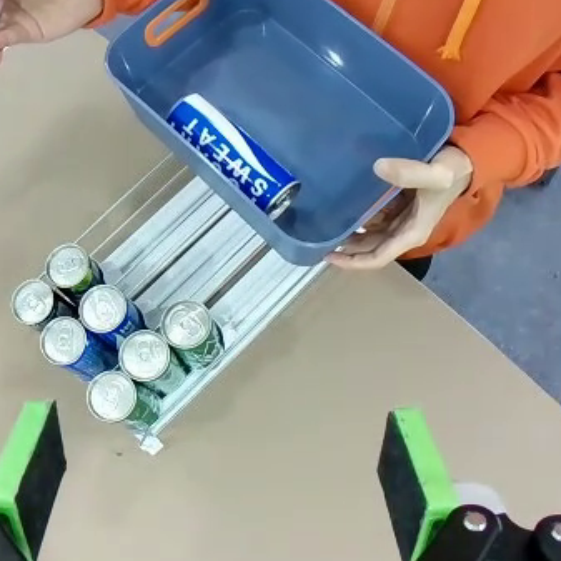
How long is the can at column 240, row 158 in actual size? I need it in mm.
136

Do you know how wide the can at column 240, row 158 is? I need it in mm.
39

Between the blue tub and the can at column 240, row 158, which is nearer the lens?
can

